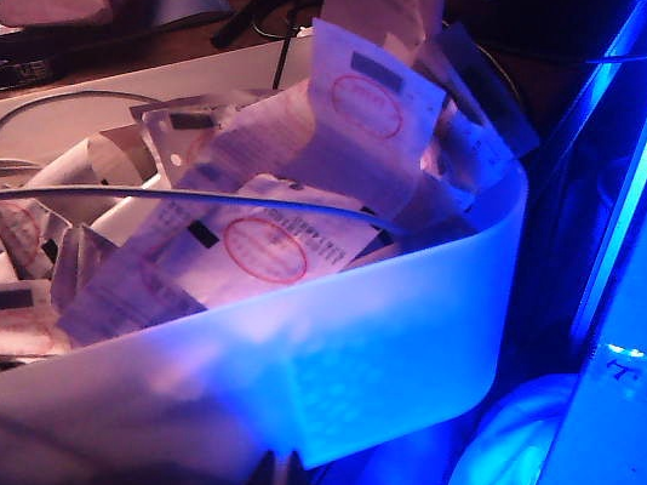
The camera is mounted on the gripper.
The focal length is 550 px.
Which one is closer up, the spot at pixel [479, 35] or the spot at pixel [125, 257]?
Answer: the spot at pixel [125, 257]
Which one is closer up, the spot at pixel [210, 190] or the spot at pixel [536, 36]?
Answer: the spot at pixel [210, 190]
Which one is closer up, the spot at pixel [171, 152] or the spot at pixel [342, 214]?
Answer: the spot at pixel [342, 214]
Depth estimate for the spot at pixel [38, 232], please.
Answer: 20.4 centimeters
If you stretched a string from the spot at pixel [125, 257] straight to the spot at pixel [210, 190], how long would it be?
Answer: 3.5 centimeters
